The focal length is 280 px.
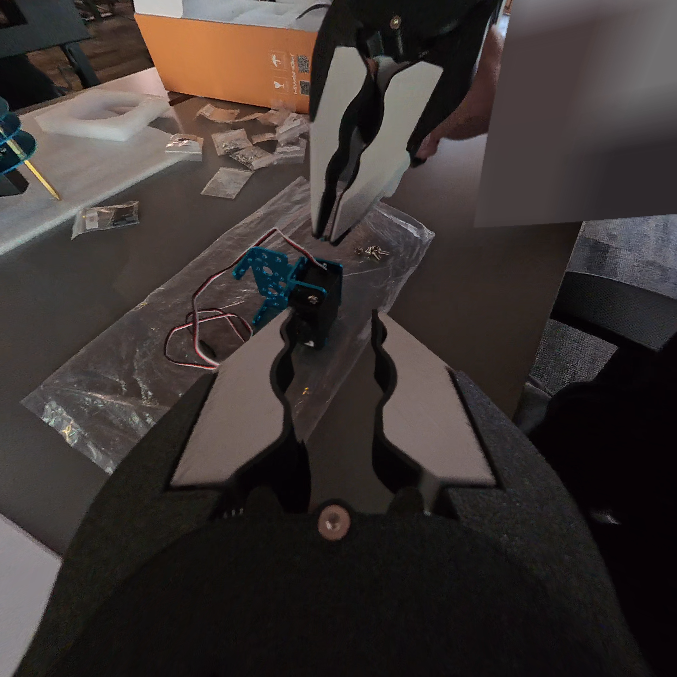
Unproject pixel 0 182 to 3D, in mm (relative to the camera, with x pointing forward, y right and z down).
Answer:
(268, -319, -147)

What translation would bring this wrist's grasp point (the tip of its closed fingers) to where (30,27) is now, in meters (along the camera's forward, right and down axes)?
(0.628, -0.847, -0.840)

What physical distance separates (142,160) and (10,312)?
22.5 centimetres

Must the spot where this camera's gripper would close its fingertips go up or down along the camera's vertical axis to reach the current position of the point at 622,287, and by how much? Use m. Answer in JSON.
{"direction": "up", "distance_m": 0.048}

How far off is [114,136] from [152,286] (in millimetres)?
274

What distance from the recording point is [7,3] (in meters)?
0.744

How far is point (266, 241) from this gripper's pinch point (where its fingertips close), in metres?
0.156

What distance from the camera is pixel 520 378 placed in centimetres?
19.6

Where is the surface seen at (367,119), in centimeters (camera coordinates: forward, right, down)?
(18.0, 1.9, -13.9)

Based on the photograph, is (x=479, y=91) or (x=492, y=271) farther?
(x=492, y=271)

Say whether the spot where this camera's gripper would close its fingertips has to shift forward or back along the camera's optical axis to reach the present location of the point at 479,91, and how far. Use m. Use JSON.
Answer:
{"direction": "forward", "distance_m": 0.030}

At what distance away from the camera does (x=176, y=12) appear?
37.9cm

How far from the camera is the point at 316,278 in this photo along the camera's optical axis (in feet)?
0.576

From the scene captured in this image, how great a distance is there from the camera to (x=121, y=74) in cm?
248.4

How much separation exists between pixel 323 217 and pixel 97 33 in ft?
16.311

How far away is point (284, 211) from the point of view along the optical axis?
29.5 centimetres

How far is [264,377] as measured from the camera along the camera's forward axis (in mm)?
90

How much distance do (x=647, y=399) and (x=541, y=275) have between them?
0.383 feet

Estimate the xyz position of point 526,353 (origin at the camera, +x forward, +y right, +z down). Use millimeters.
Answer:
(207, 137, 11)

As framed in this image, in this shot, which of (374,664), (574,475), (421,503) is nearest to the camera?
(374,664)

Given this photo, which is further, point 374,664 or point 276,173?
point 276,173

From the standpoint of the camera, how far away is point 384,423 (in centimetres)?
7.5

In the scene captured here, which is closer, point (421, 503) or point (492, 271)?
point (421, 503)

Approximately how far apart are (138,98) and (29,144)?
216 millimetres

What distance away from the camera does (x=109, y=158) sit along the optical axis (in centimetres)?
34.2

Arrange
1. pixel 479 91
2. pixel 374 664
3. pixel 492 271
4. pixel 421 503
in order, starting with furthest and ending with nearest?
1. pixel 492 271
2. pixel 479 91
3. pixel 421 503
4. pixel 374 664

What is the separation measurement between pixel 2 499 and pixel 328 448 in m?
0.179
